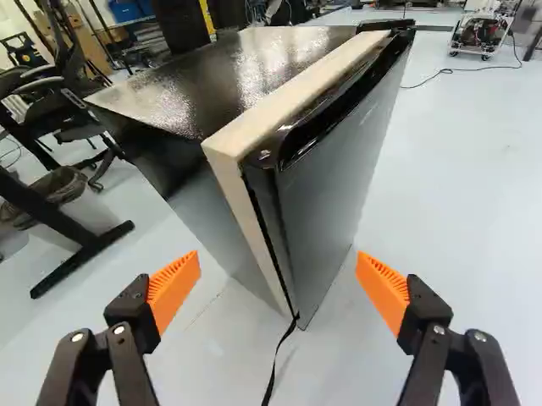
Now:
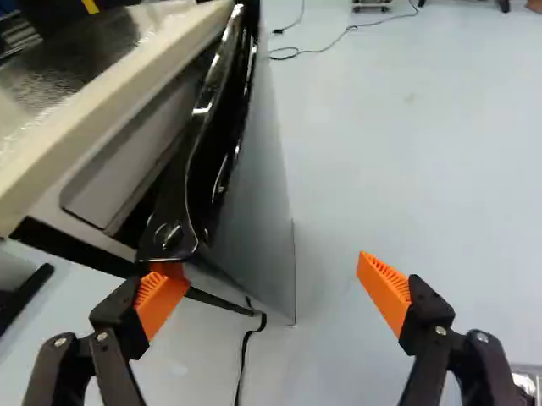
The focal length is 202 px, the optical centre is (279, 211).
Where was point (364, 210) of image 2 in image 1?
[436, 252]
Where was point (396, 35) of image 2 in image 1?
[496, 84]
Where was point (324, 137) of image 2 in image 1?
[401, 169]
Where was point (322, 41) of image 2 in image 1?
[412, 79]
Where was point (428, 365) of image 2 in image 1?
on the gripper
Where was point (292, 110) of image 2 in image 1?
hidden
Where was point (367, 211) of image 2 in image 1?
[440, 254]
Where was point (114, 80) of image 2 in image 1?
[317, 79]
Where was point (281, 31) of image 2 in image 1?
hidden
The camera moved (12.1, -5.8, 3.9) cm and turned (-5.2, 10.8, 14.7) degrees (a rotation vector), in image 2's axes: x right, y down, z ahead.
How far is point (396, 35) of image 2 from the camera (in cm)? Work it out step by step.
Match in image 1: (496, 84)
Lens distortion: too large to triangulate
Depth by eye ≈ 193.3 cm
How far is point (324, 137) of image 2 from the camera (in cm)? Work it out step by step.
Match in image 1: (401, 169)
Lens distortion: small
Without the rotation = (401, 169) rotated by (5.2, -10.8, -14.7) degrees = (341, 130)
Disparity in x = 341 - 324 = 17 px
Pixels from centre = 341 - 279 = 62 px
Depth = (focal length × move right - pixels from centre × move ahead) / disparity = (202 × 12.1 - 62 × 3.9) / 17 = (2444.2 - 241.8) / 17 = 2202.4 / 17 = 129.6 cm
